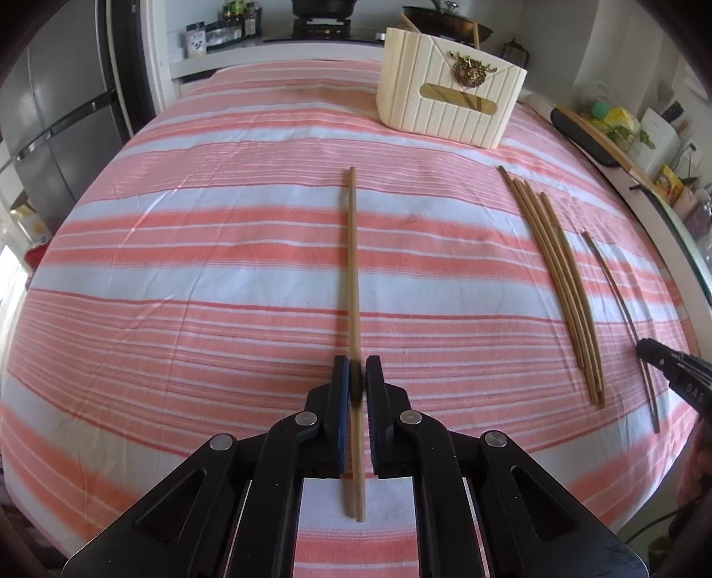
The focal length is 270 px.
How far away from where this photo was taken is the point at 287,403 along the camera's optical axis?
0.12 m

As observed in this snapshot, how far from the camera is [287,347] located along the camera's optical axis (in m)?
0.13

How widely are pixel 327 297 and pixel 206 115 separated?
0.33 m

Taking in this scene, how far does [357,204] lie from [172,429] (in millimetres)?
182

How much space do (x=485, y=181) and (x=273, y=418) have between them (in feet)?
0.88

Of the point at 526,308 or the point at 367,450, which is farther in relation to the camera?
the point at 526,308

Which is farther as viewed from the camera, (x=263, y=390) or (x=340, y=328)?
(x=340, y=328)

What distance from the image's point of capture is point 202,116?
0.892 ft

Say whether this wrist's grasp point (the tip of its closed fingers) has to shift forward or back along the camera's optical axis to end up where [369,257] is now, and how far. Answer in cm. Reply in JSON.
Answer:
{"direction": "forward", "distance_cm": 3.5}

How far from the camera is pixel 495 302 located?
0.16 metres

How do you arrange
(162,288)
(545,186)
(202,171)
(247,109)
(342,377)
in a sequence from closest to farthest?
(342,377) < (162,288) < (202,171) < (545,186) < (247,109)

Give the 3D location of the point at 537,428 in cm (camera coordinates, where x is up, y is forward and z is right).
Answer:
(-7.4, 11.4, 10.2)

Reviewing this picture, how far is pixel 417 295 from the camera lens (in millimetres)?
155

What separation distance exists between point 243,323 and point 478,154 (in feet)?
0.99

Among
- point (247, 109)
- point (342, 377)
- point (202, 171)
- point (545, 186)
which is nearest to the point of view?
point (342, 377)

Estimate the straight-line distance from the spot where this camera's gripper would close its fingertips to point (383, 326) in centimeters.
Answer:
2.7

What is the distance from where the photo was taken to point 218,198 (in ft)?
0.60

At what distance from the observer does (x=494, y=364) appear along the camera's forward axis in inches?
5.28

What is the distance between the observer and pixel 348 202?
0.19 meters

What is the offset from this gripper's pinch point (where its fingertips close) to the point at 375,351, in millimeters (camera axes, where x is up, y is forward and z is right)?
(7, 4, 11)

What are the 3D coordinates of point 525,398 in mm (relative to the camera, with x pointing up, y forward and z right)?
(-58, 124, 96)

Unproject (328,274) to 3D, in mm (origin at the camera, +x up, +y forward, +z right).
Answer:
(11, 156, -14)

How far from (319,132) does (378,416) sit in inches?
10.72

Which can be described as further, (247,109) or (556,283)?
(247,109)

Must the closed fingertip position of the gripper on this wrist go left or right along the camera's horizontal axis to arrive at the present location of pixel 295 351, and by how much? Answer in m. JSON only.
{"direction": "left", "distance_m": 0.028}

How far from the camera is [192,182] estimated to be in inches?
7.58

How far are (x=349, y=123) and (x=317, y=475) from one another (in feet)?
1.04
